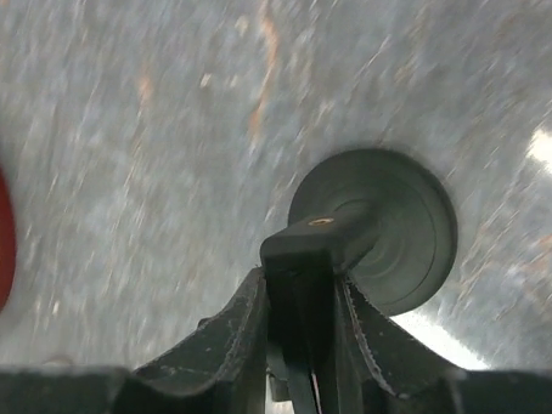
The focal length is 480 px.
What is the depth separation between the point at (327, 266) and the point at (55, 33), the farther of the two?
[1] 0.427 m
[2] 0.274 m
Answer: 2
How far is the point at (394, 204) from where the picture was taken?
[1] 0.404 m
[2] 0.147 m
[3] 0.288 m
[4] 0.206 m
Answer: 3
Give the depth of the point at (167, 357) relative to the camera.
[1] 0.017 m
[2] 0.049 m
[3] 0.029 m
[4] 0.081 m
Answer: 4
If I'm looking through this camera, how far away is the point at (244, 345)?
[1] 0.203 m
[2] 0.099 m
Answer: 2
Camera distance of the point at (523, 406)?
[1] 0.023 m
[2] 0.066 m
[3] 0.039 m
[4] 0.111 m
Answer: 3
